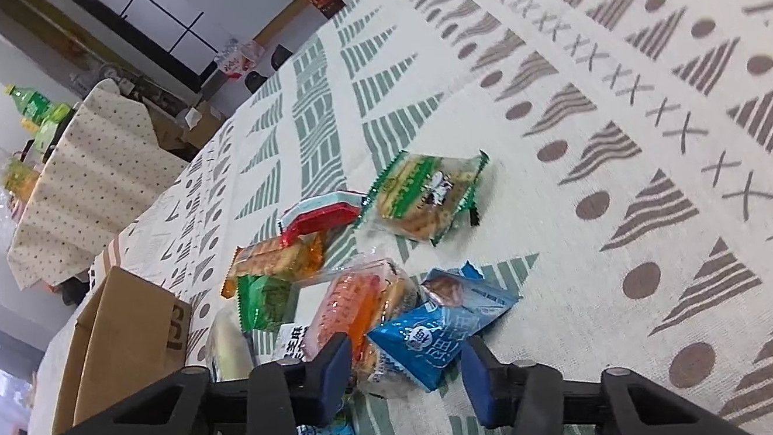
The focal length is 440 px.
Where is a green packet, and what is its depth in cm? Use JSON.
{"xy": [261, 295], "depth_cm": 26.9}
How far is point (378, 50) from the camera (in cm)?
42.5
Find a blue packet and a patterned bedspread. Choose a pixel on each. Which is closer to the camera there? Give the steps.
Blue packet: pixel (423, 339), depth ≈ 18.6 cm
Patterned bedspread: pixel (641, 31), depth ≈ 21.8 cm
Compare the depths: 18.6 < 21.8
Answer: blue packet
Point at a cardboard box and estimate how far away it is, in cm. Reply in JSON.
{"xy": [130, 332], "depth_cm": 33.2}
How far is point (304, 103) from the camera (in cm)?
47.6
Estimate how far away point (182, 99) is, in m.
3.12
